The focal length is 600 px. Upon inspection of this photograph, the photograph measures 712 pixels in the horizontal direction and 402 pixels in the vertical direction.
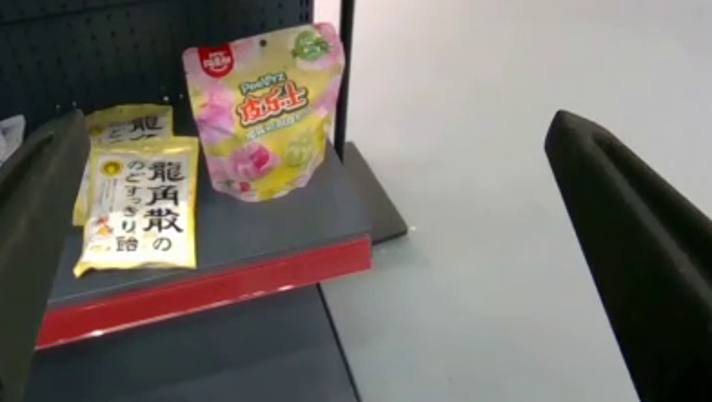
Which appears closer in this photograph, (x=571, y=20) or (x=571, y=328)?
(x=571, y=328)

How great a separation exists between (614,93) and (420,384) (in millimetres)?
1131

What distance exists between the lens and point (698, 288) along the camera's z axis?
89mm

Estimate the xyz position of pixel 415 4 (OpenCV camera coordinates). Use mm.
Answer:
(198, -662, 2030)

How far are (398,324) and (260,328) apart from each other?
352 millimetres

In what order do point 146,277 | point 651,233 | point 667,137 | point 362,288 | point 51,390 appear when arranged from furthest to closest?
point 667,137
point 362,288
point 51,390
point 146,277
point 651,233

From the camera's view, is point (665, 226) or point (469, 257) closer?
point (665, 226)

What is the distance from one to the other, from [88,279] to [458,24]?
5.361ft

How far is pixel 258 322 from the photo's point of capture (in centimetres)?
108.3

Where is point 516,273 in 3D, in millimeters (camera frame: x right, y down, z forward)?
(356, 161, 1437)

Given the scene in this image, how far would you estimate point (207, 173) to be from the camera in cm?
75.0

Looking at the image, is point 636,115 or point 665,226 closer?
point 665,226

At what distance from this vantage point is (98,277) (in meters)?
0.63

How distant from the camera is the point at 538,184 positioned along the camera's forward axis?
162.0 cm

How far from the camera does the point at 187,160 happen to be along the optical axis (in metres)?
0.74

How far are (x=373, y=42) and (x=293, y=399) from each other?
1214 mm

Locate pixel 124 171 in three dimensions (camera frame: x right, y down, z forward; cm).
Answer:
(-28.3, -3.4, 70.6)

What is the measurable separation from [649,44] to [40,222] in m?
2.24

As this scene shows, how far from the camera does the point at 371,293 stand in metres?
1.35

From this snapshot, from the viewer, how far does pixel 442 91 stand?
1.80 meters

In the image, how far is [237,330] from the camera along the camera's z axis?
1068 mm

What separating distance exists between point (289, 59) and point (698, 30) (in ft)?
6.41

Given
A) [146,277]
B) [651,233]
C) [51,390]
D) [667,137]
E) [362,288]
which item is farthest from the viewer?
[667,137]
